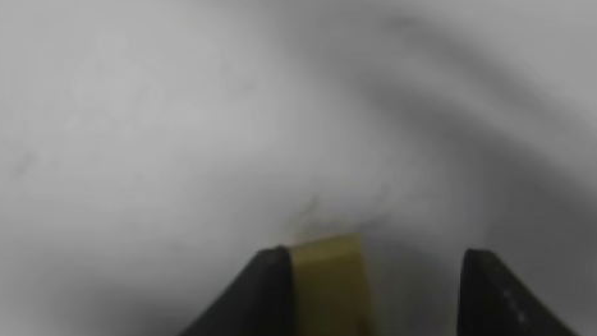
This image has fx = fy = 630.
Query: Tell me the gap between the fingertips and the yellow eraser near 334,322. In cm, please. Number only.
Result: 1.1
